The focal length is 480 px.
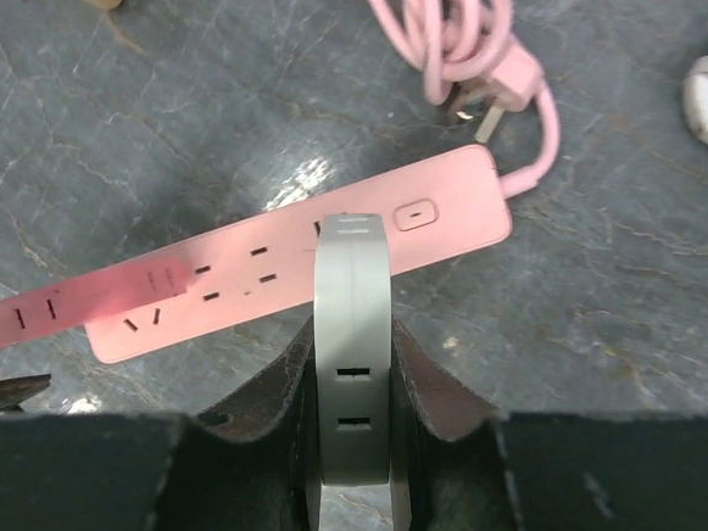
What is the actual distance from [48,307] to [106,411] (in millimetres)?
114

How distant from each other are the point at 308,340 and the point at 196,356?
0.487 feet

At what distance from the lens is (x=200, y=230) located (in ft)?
0.81

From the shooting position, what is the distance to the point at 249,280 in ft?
0.71

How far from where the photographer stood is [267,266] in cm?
21.4

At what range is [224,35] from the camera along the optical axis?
0.24m

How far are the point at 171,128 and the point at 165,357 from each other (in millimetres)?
119

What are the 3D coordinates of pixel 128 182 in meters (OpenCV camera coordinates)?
(-0.118, -0.044, 0.250)

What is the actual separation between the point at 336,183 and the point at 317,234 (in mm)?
38

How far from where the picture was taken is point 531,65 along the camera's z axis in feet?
0.63

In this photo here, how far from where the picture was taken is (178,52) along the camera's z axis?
24.4 cm

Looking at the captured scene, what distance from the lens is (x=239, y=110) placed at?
24.1 centimetres

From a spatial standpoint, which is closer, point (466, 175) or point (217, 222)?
point (466, 175)

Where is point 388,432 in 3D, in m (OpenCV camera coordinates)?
(0.008, 0.038, 0.109)

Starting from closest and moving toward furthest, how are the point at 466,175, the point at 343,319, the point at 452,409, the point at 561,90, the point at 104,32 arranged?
the point at 452,409
the point at 343,319
the point at 466,175
the point at 561,90
the point at 104,32

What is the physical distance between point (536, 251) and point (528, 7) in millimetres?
116

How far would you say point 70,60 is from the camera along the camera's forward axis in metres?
0.25

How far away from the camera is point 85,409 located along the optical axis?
0.26 metres

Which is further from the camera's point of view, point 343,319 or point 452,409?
point 343,319

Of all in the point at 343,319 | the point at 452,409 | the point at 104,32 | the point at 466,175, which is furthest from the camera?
the point at 104,32

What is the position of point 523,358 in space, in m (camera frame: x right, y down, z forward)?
(0.082, 0.045, 0.229)

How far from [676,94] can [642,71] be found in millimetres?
19

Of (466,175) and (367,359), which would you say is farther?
(466,175)
